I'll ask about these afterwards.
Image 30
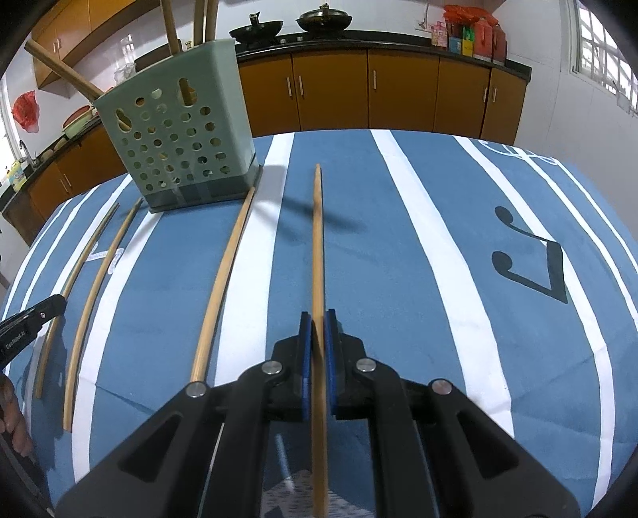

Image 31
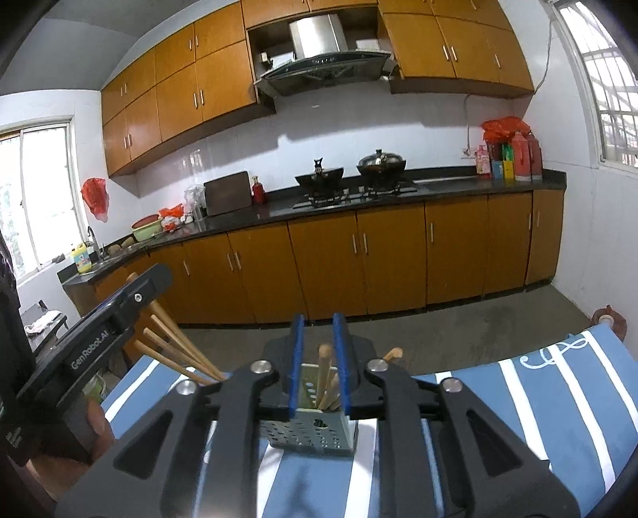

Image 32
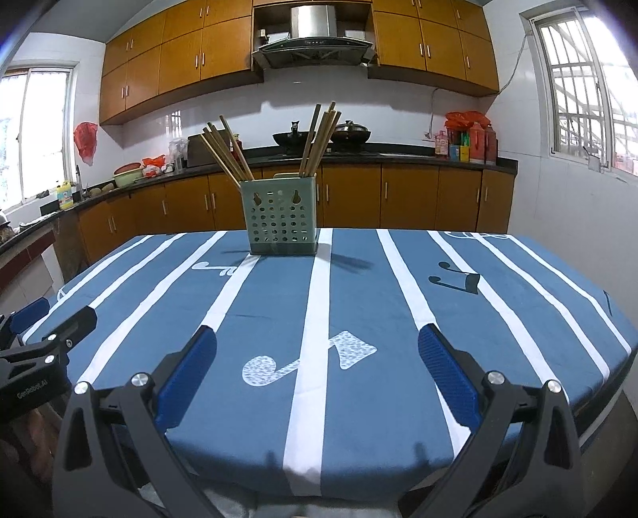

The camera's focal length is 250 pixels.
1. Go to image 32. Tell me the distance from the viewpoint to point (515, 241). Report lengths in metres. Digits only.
0.510
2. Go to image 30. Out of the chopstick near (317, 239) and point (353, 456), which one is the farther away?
chopstick near (317, 239)
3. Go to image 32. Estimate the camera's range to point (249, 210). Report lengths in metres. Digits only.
0.427
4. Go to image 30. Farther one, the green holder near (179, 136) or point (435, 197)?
point (435, 197)
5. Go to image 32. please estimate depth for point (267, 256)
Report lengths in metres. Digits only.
0.460
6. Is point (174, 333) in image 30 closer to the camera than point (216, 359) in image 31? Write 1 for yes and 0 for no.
1
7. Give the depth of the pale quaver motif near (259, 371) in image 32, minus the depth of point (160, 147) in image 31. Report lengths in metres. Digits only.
-1.302
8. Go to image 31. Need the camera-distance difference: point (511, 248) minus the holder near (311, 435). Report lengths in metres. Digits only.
0.973
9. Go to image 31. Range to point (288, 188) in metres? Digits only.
1.833
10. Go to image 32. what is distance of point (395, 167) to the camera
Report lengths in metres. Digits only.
1.454
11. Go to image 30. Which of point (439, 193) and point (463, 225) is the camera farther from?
point (439, 193)
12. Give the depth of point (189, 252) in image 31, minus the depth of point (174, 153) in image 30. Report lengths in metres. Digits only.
1.317
